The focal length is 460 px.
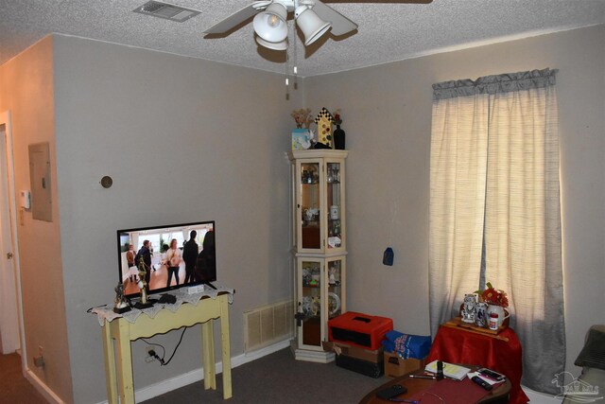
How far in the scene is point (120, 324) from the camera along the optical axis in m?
2.87

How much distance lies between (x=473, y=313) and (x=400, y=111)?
1735 mm

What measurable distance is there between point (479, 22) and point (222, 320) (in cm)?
269

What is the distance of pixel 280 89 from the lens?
439 centimetres

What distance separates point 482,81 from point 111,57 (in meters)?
2.68

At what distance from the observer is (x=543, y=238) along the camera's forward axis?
3.19 metres

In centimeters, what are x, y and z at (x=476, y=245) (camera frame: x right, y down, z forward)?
(132, 33, 351)

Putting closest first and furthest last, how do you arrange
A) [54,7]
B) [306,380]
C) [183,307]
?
[54,7] → [183,307] → [306,380]

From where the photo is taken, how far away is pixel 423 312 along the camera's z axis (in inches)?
153

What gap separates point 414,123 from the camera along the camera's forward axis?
12.7 ft

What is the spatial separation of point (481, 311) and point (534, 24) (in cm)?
196

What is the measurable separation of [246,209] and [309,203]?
0.58 meters

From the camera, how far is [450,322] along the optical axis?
3.41m

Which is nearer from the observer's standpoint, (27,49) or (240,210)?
(27,49)

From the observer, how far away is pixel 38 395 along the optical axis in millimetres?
3557

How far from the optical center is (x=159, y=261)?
324 centimetres

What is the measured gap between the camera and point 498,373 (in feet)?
9.32

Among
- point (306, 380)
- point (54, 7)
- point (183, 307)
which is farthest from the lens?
point (306, 380)

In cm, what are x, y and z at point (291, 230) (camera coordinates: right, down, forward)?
(-11, 28, 454)

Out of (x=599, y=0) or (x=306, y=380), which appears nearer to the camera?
(x=599, y=0)

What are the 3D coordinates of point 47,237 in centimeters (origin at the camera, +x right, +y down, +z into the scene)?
(-179, 25, 325)

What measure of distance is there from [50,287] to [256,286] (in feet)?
5.50
